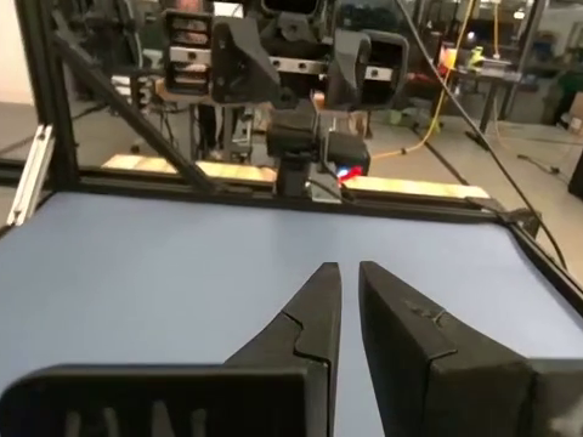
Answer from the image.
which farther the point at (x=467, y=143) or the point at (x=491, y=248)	point at (x=467, y=143)
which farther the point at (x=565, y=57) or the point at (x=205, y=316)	point at (x=565, y=57)
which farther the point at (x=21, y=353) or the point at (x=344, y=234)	point at (x=344, y=234)
